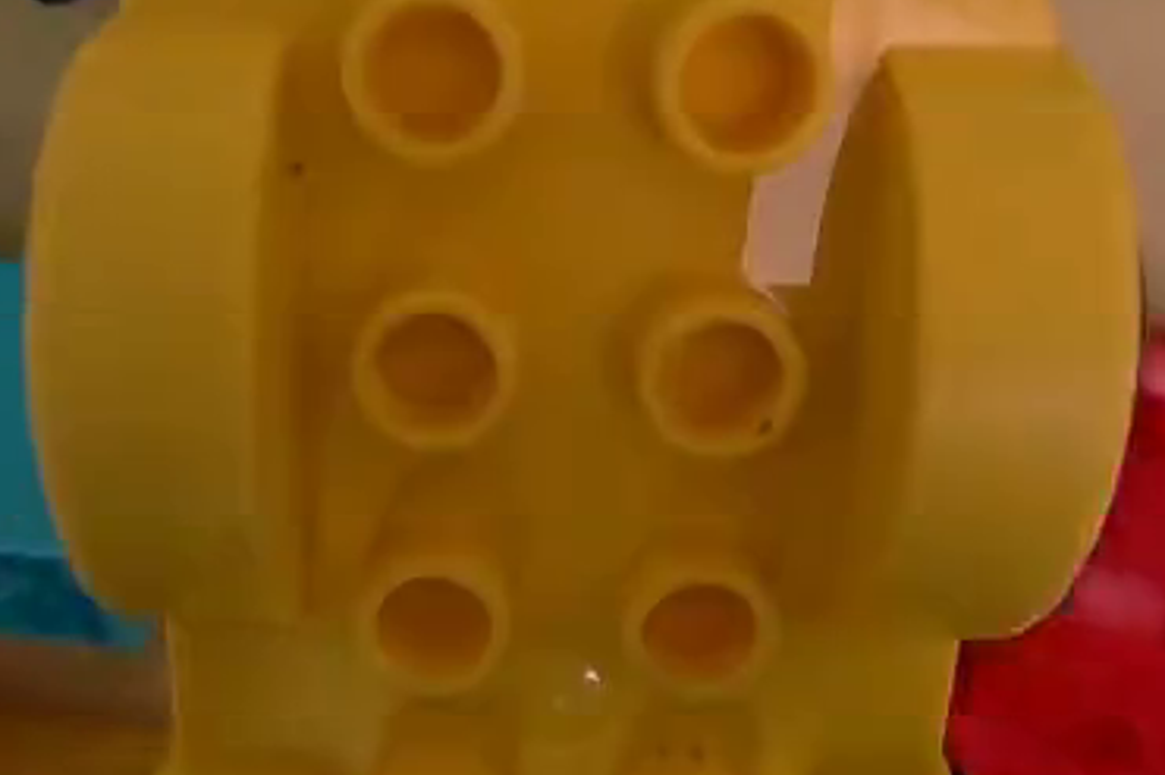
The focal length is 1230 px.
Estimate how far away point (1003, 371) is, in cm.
6.1
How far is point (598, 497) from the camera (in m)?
0.074
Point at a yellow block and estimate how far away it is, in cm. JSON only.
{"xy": [566, 553], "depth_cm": 7.6}
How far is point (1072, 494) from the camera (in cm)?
6.3
